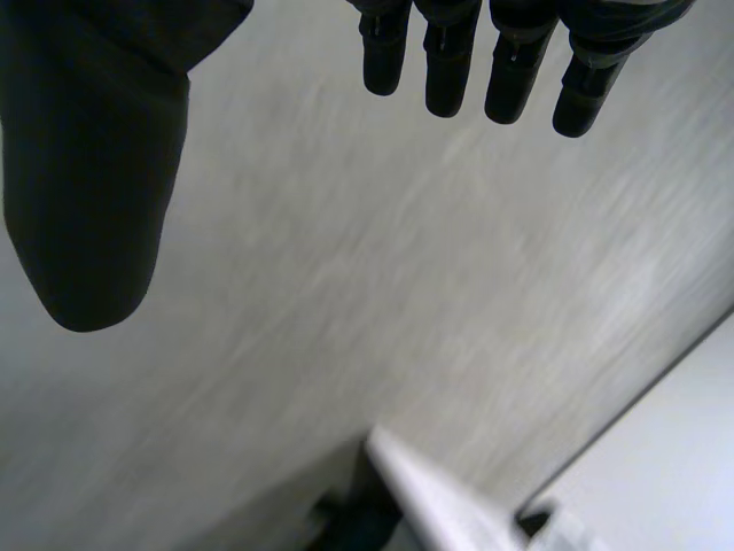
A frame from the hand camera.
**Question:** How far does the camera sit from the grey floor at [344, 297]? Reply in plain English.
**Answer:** Roughly 0.906 meters from the viewpoint.

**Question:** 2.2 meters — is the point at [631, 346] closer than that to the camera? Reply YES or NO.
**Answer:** YES

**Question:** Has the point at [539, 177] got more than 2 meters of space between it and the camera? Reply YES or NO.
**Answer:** NO

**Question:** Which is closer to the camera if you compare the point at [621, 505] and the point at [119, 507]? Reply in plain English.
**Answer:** The point at [119, 507], I think.

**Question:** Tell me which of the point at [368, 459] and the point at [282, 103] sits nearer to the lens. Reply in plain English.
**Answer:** I'd say the point at [282, 103].

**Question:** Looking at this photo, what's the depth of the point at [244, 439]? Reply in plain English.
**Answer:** That's 0.965 meters.

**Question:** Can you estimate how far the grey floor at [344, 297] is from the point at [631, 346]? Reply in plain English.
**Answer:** approx 1.211 meters

